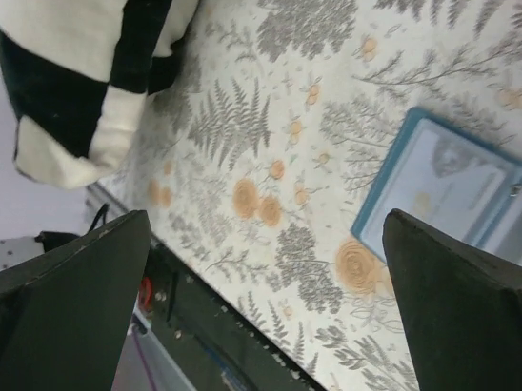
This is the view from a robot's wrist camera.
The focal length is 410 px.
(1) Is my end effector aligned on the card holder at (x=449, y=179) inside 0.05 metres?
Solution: no
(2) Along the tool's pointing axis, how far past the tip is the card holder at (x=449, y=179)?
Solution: 0.068 metres
